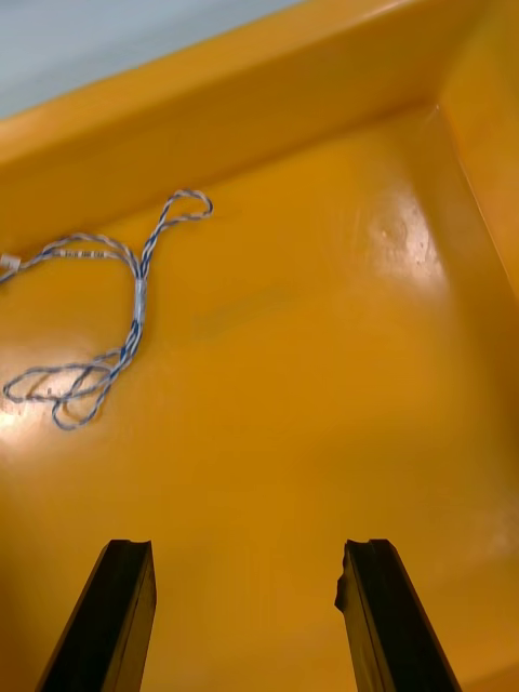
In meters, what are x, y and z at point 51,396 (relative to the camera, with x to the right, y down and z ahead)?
(-0.097, 0.025, 0.208)

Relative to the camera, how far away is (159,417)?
206mm

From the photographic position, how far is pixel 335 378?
0.206 meters

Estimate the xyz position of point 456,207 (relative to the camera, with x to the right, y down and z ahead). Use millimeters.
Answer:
(102, -68, 208)

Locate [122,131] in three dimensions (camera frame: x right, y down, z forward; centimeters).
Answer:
(-4.6, -7.8, 15.4)

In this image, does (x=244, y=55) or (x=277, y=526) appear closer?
(x=244, y=55)

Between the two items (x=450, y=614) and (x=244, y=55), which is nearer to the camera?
(x=244, y=55)

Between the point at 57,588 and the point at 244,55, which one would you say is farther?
the point at 57,588

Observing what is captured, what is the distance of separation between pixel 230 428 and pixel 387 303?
97 millimetres

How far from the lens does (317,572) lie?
202mm

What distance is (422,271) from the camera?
207mm

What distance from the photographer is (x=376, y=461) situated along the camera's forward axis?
0.203 meters

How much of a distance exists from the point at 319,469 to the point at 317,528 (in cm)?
2.8

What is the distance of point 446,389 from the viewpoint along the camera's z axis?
0.670 feet

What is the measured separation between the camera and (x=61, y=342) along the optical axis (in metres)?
0.209

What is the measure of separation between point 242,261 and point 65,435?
0.121m

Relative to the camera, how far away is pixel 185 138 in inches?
6.72

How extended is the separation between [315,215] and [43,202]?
122mm

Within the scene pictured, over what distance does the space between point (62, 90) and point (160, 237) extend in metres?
0.096

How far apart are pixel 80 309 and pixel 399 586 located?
0.181 meters

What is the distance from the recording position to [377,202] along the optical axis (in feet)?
0.687
